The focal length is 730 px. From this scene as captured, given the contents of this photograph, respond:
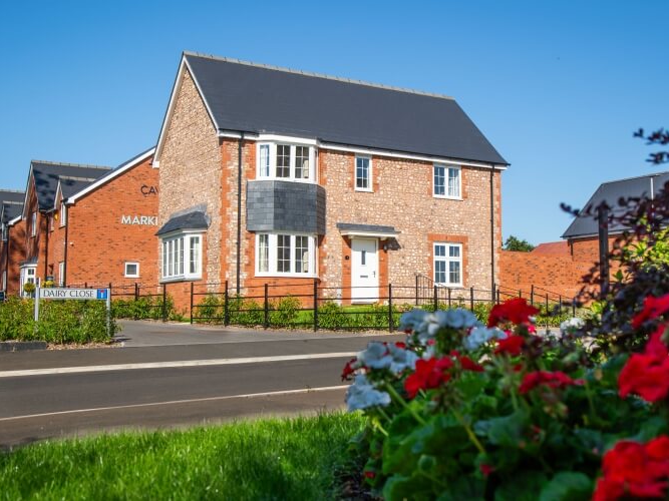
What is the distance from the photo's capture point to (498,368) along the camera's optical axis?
9.08 ft

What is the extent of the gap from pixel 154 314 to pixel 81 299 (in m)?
11.0

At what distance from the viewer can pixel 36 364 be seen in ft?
42.0

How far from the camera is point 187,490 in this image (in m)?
4.18

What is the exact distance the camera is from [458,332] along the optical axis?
11.4 feet

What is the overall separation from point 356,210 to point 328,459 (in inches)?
902

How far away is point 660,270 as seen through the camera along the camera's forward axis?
4283mm

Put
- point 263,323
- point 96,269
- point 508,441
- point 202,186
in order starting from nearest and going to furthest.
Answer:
point 508,441, point 263,323, point 202,186, point 96,269

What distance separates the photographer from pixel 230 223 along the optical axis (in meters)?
25.2

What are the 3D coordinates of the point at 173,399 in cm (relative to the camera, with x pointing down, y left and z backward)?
(190, 206, -928)

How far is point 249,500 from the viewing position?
12.7 feet

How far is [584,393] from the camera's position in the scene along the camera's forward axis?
2.90m

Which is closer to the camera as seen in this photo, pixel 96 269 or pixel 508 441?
pixel 508 441

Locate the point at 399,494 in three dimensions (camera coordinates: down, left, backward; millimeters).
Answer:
(973, -260, -2902)

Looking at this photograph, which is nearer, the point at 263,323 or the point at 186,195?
the point at 263,323

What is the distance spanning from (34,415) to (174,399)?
1.72 m

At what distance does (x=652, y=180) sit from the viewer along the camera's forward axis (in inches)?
1760

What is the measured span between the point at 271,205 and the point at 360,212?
3882 millimetres

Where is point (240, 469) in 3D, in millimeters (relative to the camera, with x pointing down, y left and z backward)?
(1375, 591, -4571)

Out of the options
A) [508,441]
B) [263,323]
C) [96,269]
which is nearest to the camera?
[508,441]

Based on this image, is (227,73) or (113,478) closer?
(113,478)

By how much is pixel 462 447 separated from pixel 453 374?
0.53 m

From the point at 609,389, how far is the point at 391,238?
24808 mm
